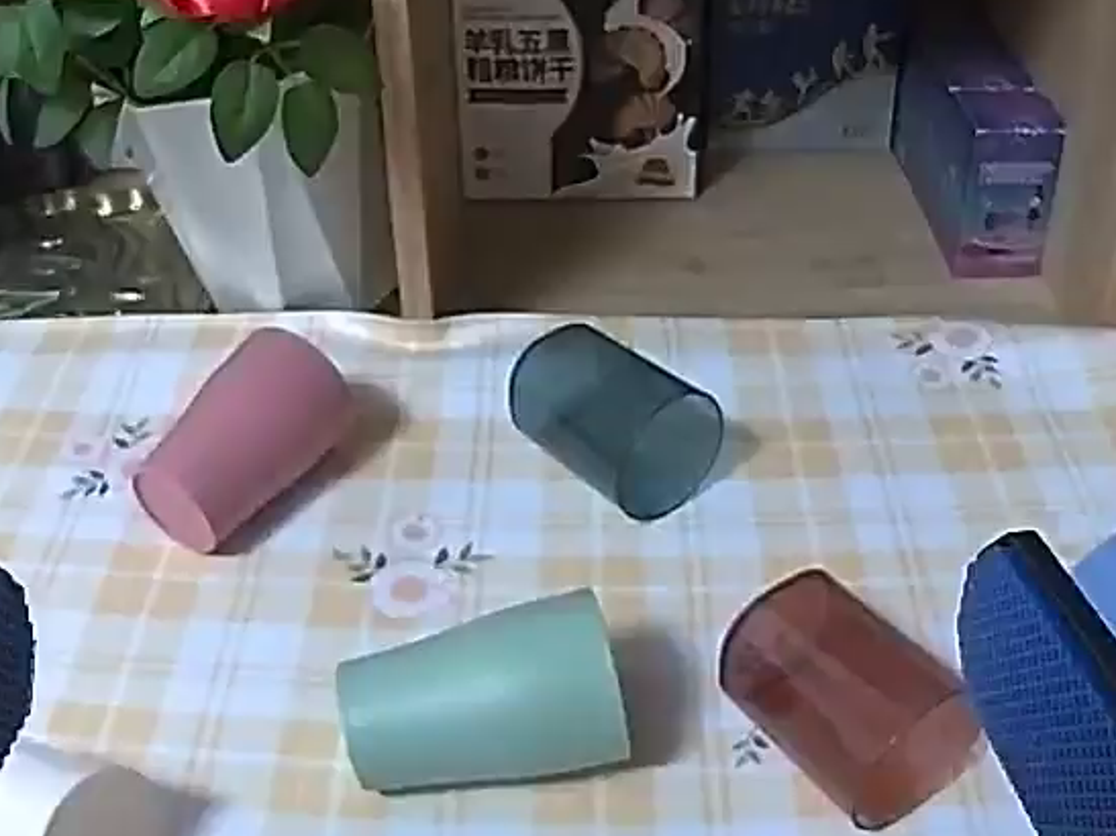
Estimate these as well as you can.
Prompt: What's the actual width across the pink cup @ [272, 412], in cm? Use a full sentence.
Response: Width-wise, the pink cup @ [272, 412] comes in at 6.5 cm.

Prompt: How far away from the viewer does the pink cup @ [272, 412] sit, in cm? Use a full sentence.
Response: The camera sees the pink cup @ [272, 412] at a depth of 60.7 cm.

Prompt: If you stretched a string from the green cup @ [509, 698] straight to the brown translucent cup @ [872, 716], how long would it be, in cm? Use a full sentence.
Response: Measured in 3D, the distance from the green cup @ [509, 698] to the brown translucent cup @ [872, 716] is 13.5 cm.

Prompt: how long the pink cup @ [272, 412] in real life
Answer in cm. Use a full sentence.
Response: Tip to tip, the pink cup @ [272, 412] measures about 11.9 cm.

